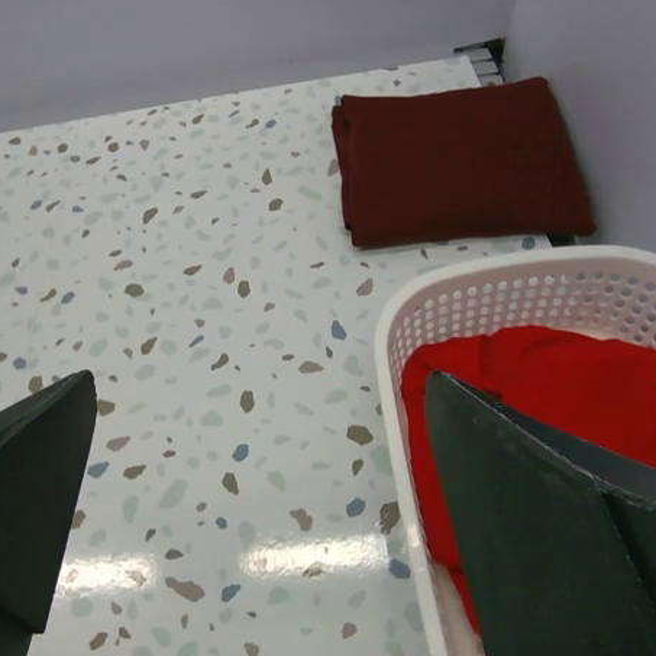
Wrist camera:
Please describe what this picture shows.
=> The picture shows a folded dark reddish-brown cloth on a speckled white surface, beside a pale perforated basket holding bright red fabric, with dark gripper fingers at the edges.
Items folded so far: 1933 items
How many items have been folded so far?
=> 1933 items
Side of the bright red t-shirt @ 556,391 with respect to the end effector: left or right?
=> Right.
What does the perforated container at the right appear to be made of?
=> It appears to be made of molded plastic.
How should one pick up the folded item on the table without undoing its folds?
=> Support it from underneath, keeping it level.
